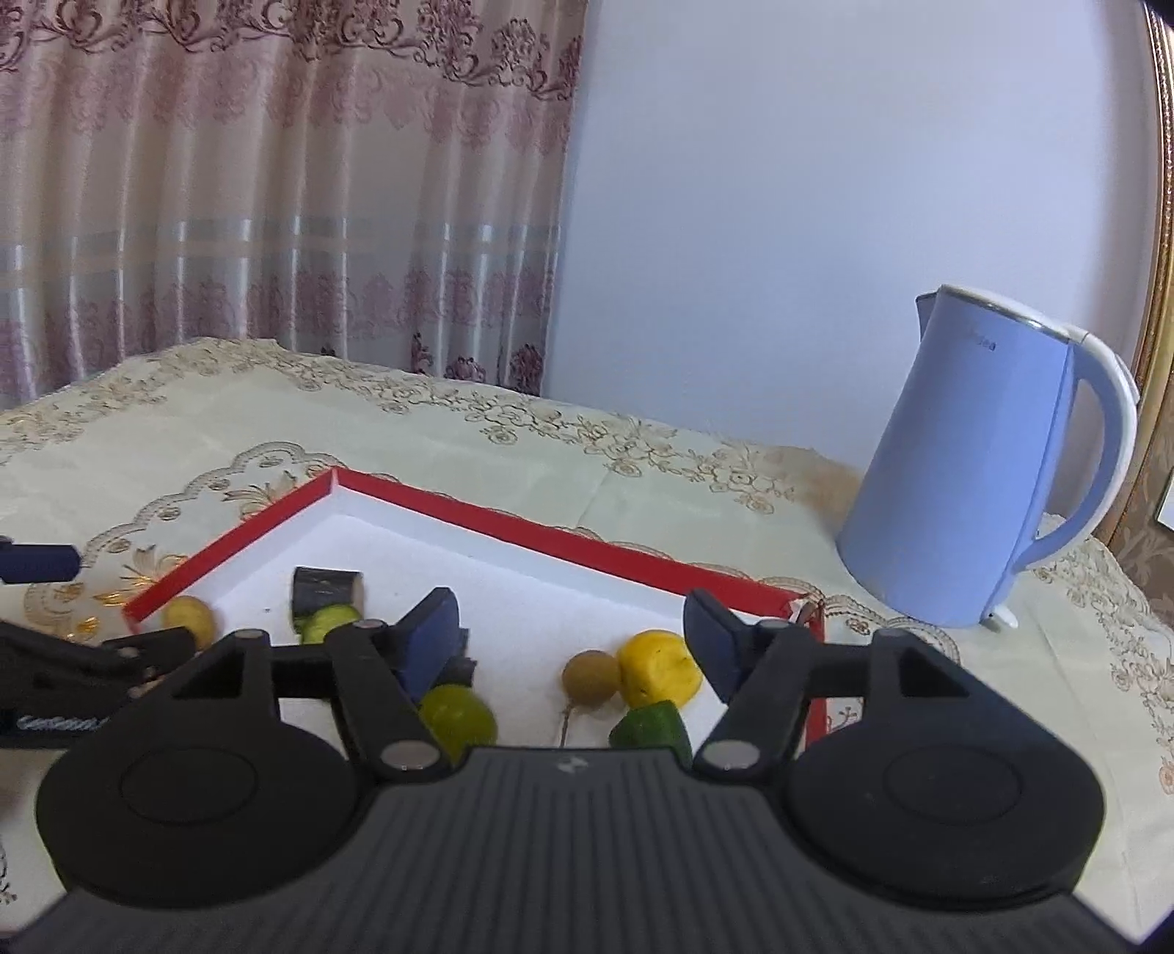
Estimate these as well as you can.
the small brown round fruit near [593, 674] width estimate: 0.028 m
